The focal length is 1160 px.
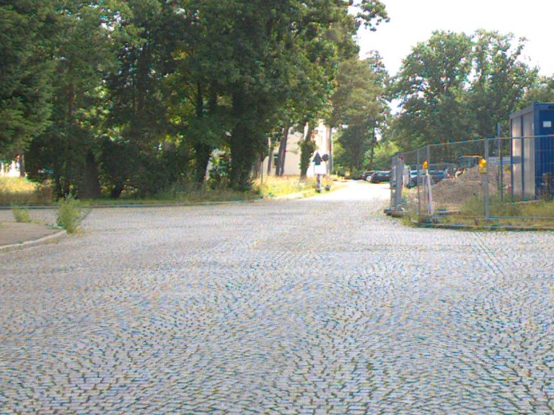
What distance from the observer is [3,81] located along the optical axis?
95.0 feet

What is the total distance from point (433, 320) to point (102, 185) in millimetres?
57514

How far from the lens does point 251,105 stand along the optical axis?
69.3 m

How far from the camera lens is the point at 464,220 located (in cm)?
2910

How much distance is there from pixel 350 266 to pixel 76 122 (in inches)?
1776

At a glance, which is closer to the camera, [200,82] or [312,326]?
[312,326]

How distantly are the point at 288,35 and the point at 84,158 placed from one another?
39.8 ft

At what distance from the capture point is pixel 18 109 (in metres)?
28.1

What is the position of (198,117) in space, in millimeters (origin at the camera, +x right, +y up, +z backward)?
(-4484, 5024, -68144)

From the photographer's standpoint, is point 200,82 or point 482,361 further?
point 200,82

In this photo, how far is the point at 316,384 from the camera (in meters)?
8.30

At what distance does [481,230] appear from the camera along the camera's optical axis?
2645cm

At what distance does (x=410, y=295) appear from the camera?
13.9 meters

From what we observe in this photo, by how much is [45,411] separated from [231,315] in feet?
15.6

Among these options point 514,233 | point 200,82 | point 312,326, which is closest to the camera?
point 312,326

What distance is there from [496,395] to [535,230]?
18105 mm

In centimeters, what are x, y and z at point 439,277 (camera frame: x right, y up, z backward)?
(228, -95, -1623)

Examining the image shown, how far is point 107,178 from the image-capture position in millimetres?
64320

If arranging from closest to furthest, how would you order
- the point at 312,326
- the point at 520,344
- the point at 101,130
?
1. the point at 520,344
2. the point at 312,326
3. the point at 101,130

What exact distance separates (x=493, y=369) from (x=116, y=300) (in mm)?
6078

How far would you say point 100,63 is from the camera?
57.8 metres

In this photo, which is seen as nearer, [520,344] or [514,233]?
[520,344]

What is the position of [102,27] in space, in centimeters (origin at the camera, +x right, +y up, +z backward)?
(-783, 773, -5332)
